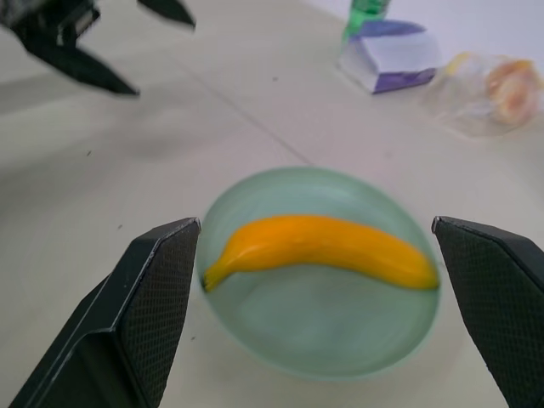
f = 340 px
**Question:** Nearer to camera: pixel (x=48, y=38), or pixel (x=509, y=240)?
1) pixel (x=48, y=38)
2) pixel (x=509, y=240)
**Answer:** 2

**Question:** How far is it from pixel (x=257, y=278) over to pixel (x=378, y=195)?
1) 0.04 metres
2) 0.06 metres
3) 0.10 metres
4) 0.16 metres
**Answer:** 4

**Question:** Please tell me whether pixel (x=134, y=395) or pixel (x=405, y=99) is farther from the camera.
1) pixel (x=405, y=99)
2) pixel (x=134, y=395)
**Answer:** 1

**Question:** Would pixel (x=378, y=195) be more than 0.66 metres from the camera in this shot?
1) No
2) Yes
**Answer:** 1

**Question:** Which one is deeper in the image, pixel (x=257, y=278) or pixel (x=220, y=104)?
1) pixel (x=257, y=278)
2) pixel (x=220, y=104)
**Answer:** 2

